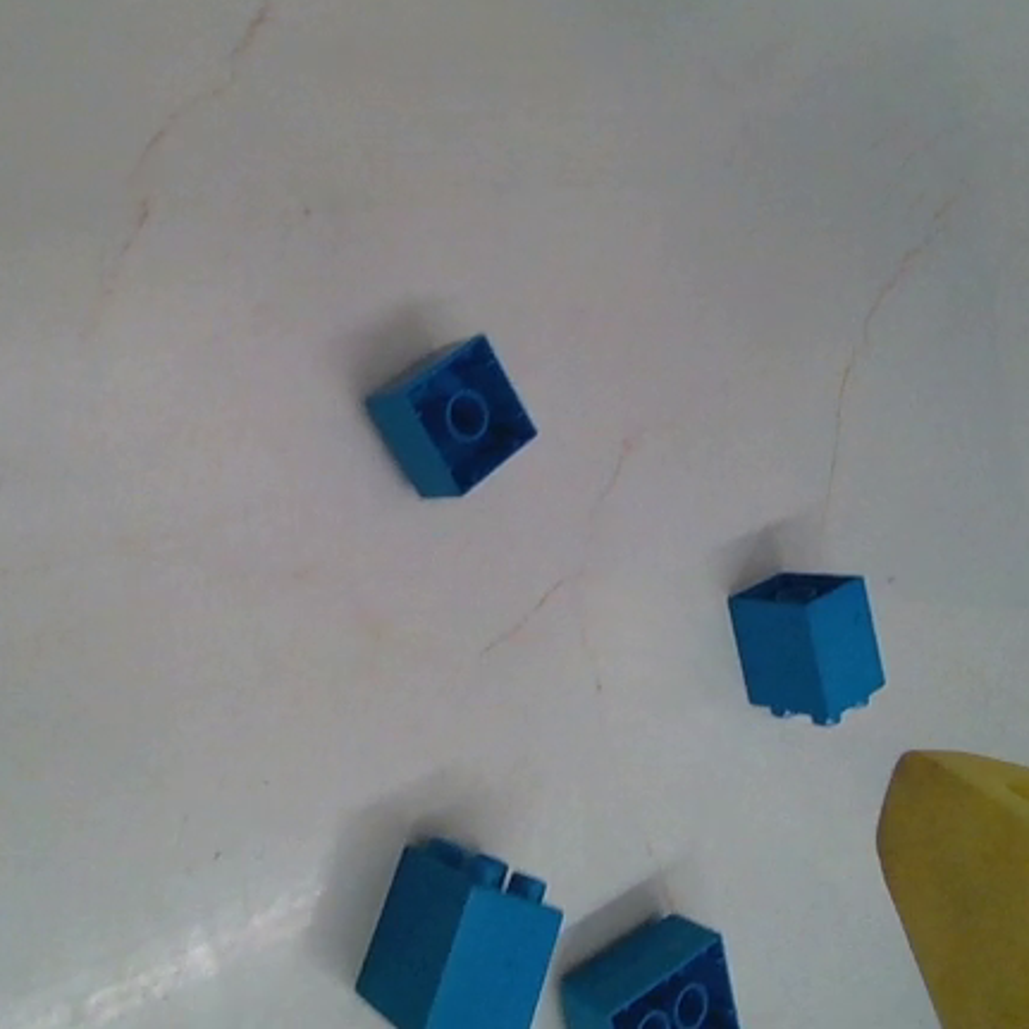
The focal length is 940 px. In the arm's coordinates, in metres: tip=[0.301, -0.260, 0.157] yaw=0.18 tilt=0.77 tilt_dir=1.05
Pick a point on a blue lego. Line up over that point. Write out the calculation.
Blue lego: at (454, 416)
Spot straight below the gripper: (81, 672)
Error right in the picture ≈ 0.092 m
Error up in the picture ≈ 0.063 m
Picture right, in the arm's axes = (cos(yaw), sin(yaw)) = (cos(0.18), sin(0.18)) = (0.984, 0.179)
Picture up, in the arm's axes = (-sin(yaw), cos(yaw)) = (-0.179, 0.984)
Move = error right × picture right + error up × picture up = 0.092 × (0.984, 0.179) + 0.063 × (-0.179, 0.984) = (0.079, 0.078) m
New position = tip + move = (0.301, -0.260) + (0.079, 0.078) = (0.380, -0.182) m
Distance to move = √(0.079² + 0.078²) = 0.111 m
Lined up already (within 0.02 m)? 0.111 ≥ 0.02, so no
